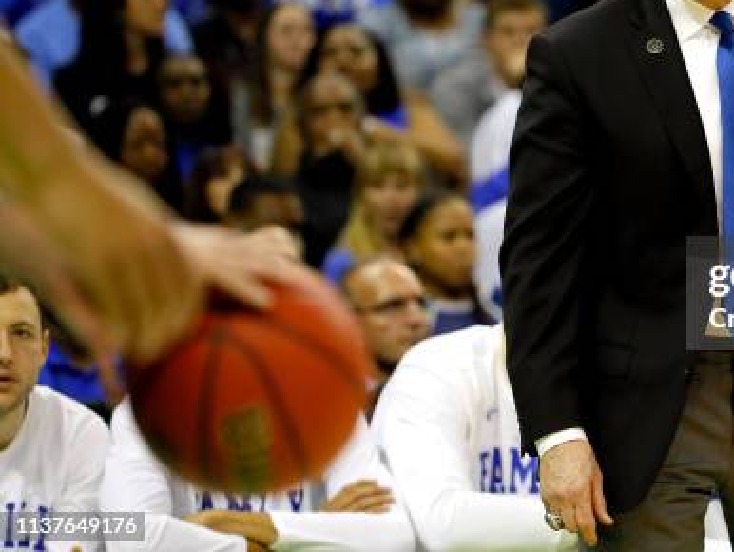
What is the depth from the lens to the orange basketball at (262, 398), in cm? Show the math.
Edges: (124, 371), (371, 371)
True size parallel to the image plane: about 33.8 cm
Size in pixels = 371 - 124 = 247 px
Focal length: about 4220 px
Depth = focal length * true size / size in pixels = 4220 * 33.8 / 247 = 577.5 cm
